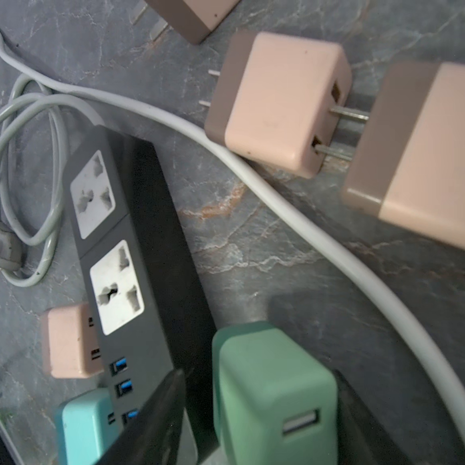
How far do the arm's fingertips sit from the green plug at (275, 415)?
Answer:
2.8 centimetres.
